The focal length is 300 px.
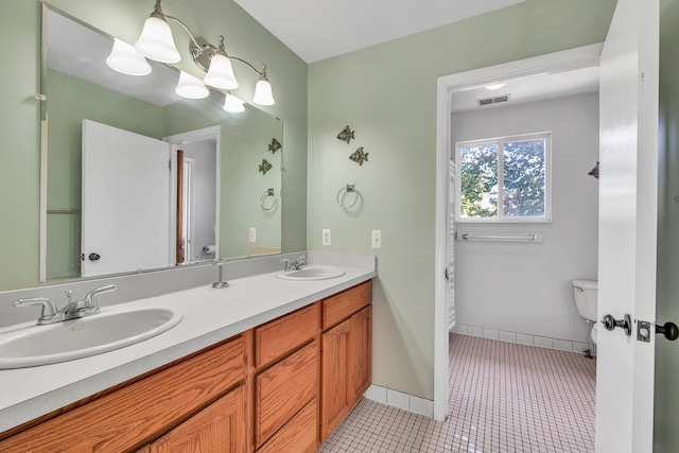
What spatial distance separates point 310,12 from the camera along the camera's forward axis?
176 cm

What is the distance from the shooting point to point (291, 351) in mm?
1272

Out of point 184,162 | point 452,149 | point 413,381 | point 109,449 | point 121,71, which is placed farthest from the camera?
point 452,149

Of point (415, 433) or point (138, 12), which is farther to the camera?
point (415, 433)

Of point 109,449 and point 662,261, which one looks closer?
point 109,449

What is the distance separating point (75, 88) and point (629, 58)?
6.33 feet

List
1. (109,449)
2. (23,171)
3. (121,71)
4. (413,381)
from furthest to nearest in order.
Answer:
(413,381) → (121,71) → (23,171) → (109,449)

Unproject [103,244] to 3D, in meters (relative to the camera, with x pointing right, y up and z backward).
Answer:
(-0.93, -0.07, -1.17)

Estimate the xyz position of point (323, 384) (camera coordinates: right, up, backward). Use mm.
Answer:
(-82, -786, -1479)

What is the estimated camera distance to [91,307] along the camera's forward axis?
3.27 ft

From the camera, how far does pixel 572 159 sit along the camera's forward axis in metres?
2.73

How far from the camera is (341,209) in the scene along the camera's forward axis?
7.11 ft

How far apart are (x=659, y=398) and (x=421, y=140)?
157cm

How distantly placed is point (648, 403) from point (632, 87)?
959mm

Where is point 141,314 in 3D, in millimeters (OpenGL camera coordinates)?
(-706, -314, -1061)

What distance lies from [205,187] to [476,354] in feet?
8.65

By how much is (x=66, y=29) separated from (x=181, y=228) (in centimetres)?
84

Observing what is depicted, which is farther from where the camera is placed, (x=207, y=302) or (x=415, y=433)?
(x=415, y=433)

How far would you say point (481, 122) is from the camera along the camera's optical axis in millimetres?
3080

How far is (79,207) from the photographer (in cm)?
110

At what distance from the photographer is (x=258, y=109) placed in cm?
189

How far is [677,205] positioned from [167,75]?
2084mm

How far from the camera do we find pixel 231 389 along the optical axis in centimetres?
99
